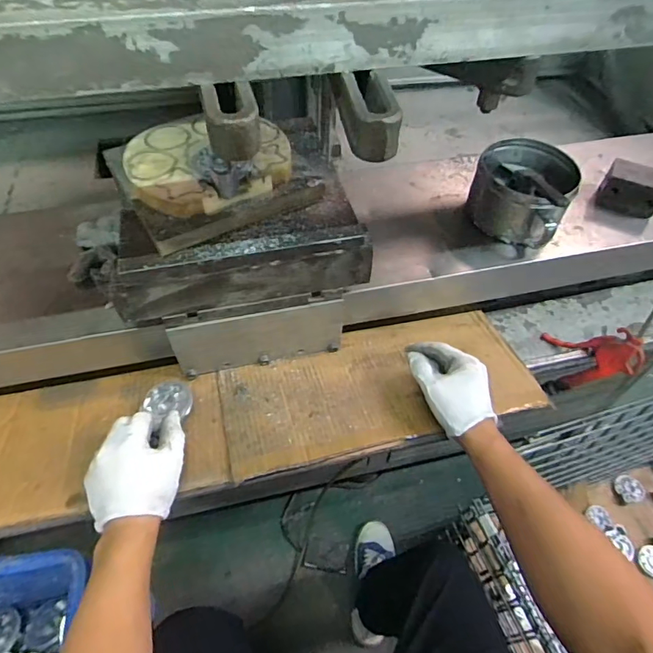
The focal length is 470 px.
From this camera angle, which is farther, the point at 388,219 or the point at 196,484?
the point at 388,219

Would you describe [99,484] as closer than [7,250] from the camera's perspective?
Yes

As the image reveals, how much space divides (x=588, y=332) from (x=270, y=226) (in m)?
0.56

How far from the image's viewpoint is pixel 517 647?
0.86 m

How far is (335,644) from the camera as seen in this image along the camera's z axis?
1.11 metres

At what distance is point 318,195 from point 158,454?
32.8cm

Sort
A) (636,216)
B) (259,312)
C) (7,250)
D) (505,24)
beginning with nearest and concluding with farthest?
(505,24), (259,312), (7,250), (636,216)

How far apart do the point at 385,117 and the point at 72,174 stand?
2.872 ft

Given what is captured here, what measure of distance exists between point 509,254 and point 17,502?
0.68 metres

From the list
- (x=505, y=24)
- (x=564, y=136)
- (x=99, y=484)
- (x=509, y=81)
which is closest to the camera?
(x=505, y=24)

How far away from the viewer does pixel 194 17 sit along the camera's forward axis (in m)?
0.26

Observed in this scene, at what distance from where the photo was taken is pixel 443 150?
1.06 metres

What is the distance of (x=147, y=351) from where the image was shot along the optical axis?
24.27 inches

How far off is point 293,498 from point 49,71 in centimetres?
115.9

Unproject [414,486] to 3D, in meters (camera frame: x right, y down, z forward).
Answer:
(0.239, 0.431, 1.271)

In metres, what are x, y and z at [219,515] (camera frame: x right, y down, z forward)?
(-0.272, 0.481, 1.201)

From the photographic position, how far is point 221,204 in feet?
1.57

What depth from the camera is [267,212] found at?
0.50m

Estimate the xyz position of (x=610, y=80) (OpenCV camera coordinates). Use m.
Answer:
(0.704, -0.609, 1.137)

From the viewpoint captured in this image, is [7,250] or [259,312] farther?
[7,250]

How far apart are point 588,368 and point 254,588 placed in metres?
0.92

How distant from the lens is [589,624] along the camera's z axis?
386 millimetres

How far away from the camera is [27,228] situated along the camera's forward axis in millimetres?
640
